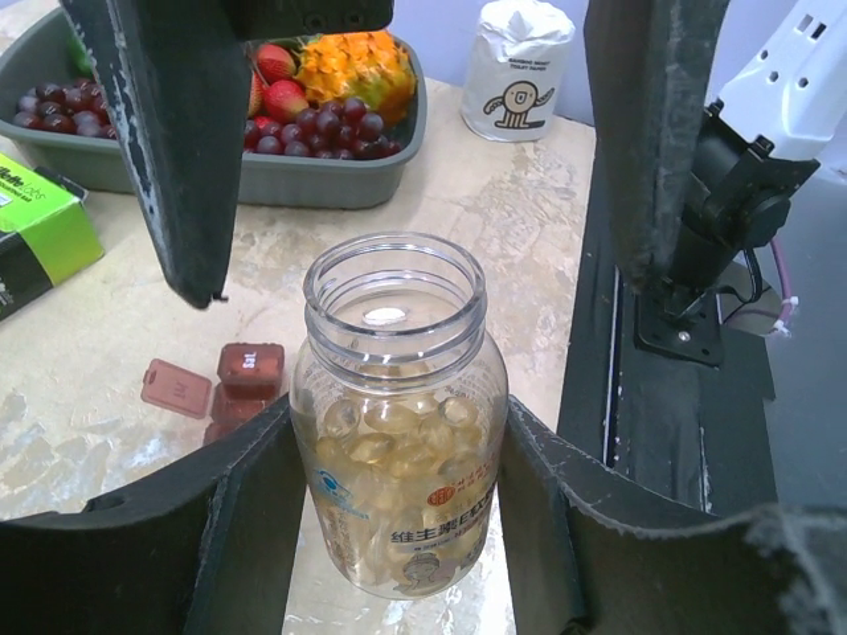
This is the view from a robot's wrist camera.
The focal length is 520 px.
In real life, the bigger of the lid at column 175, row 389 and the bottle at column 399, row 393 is the bottle.
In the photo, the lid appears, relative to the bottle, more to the left.
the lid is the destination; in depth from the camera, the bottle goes farther
